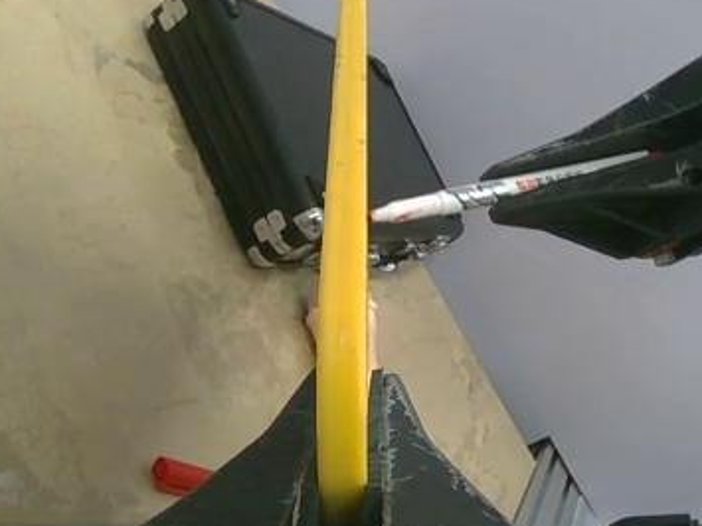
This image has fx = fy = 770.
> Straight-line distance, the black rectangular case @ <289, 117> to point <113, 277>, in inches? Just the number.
7.2
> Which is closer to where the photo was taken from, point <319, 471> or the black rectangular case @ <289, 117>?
point <319, 471>
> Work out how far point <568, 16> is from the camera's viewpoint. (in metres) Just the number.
0.731
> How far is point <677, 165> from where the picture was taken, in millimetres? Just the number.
299
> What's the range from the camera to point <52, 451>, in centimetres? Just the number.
33.3
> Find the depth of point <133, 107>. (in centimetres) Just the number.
50.7
